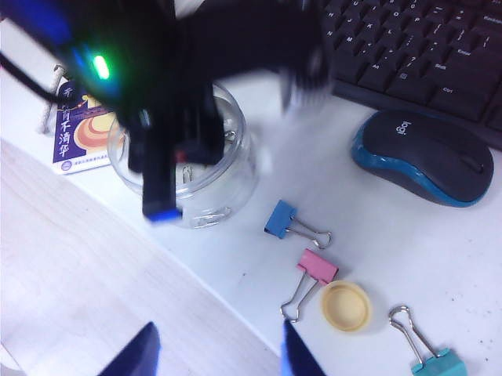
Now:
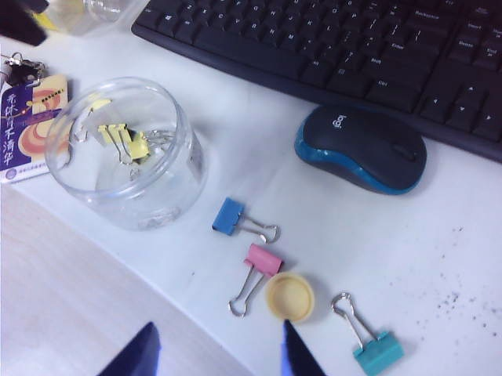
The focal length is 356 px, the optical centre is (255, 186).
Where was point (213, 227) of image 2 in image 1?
[266, 229]
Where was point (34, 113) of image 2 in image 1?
[89, 107]
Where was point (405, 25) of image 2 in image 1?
[472, 31]
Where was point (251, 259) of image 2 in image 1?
[304, 264]
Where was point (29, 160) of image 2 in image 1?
[84, 153]
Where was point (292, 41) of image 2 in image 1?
[350, 43]
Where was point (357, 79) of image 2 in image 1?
[420, 85]
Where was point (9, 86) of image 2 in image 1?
[66, 80]
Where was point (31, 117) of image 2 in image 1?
[87, 111]
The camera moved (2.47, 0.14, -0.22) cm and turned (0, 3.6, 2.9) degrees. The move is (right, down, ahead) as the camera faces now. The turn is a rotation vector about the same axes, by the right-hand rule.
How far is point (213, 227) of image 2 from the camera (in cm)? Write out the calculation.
Same point in image 1: (266, 229)
Lens distortion: small
Without the rotation = (266, 229) rotated by (0, -3.6, -2.9) degrees = (246, 229)
Shift in x = 246 - 213 = 33 px
Pixels from centre = 246 - 255 = -9 px
Depth = (focal length * move right - pixels from centre * move ahead) / shift = (356 * 2.47 - (-9) * (-0.22)) / 33 = (879.32 - 1.98) / 33 = 877.34 / 33 = 26.6 cm
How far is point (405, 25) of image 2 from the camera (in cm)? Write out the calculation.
Same point in image 1: (472, 31)
Lens distortion: small
Without the rotation = (472, 31) rotated by (0, -3.6, -2.9) degrees = (435, 26)
Shift in x = 435 - 405 = 30 px
Pixels from centre = 435 - 255 = 180 px
Depth = (focal length * move right - pixels from centre * move ahead) / shift = (356 * 2.47 - 180 * (-0.22)) / 30 = (879.32 - (-39.6)) / 30 = 918.92 / 30 = 30.6 cm
